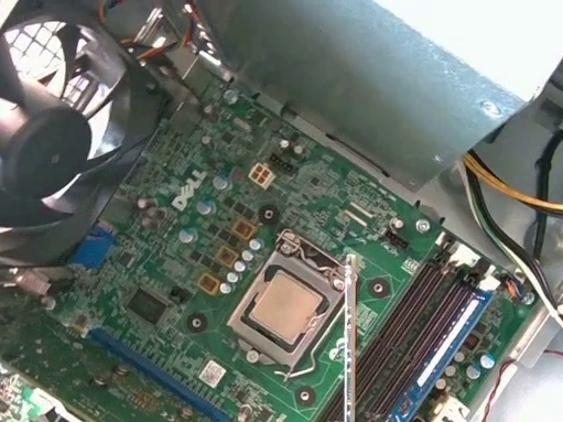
If this photo were printed on clear film and viewed from the front, would the CPU socket be on the right or left of the black fan?
=> right
A box must be placed so both the CPU socket and the black fan are to its left in the image. Which one should it sit just beside, the CPU socket or the black fan?
=> the CPU socket
If this were one lens of a stereo pair, which would show the smaller disparity between left and right images: the black fan or the CPU socket?
=> the CPU socket
